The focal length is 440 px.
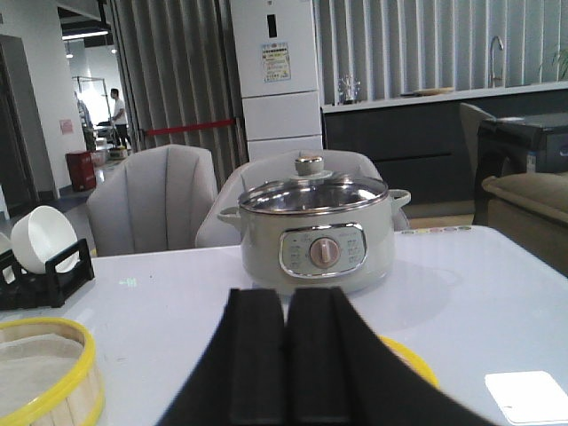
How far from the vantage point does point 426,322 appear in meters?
0.56

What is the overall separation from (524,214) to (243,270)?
3.565ft

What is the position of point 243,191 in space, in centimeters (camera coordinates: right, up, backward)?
(-9.3, 2.8, -108.5)

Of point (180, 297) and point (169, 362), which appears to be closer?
point (169, 362)

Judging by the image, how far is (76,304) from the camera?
721 mm

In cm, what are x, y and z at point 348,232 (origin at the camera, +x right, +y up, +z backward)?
(9.2, -4.1, -59.5)

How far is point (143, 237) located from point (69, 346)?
1168mm

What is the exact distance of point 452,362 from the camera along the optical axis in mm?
476

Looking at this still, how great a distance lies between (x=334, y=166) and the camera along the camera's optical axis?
1.07 meters

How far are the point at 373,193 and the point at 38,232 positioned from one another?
0.55m

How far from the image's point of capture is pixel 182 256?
89.3 cm

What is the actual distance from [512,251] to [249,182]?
599 millimetres

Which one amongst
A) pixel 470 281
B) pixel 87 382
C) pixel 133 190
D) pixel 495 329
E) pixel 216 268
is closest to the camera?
pixel 87 382

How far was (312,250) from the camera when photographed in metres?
0.59

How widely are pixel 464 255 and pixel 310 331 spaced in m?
0.73

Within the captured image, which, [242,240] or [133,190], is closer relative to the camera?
[242,240]

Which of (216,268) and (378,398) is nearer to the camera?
(378,398)

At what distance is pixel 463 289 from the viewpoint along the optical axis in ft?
2.09

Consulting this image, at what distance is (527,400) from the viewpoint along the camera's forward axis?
41.0 cm

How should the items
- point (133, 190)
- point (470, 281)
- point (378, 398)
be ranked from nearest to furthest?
point (378, 398) < point (470, 281) < point (133, 190)

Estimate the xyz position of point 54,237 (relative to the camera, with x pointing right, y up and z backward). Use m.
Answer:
(-0.395, -0.061, -0.768)

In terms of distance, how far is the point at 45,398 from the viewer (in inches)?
14.92

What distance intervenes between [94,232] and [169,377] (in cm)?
121.1
